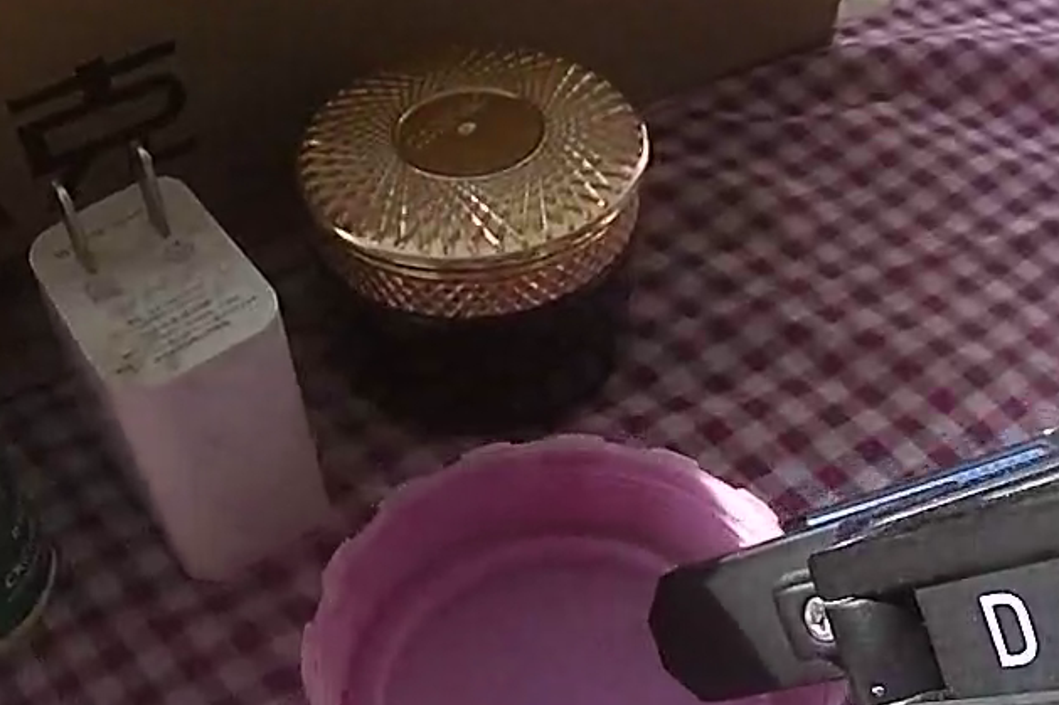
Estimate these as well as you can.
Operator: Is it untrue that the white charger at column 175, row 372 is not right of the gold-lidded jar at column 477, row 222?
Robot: no
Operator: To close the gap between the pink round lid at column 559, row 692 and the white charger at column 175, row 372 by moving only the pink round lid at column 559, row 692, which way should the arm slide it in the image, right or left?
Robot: left
